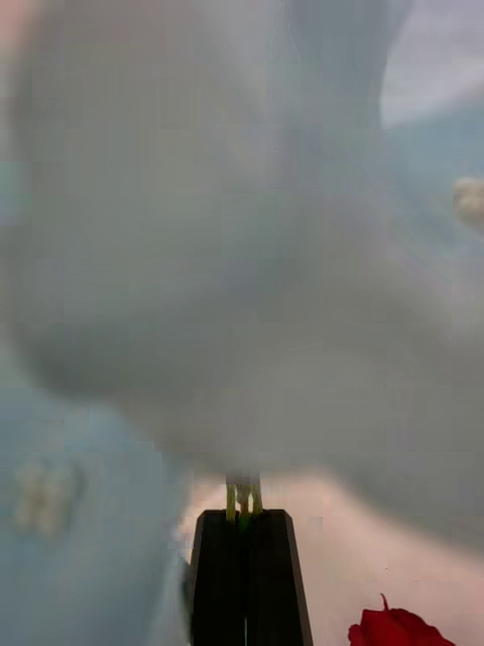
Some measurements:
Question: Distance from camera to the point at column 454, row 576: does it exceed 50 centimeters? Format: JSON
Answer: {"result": false}

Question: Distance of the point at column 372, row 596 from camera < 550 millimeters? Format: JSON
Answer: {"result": true}

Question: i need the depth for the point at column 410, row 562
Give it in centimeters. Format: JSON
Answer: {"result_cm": 33.3}

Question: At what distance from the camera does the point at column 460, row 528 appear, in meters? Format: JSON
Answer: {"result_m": 0.330}

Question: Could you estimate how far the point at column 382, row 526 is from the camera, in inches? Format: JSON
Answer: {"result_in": 14.7}

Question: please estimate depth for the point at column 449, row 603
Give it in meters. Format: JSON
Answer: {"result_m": 0.296}

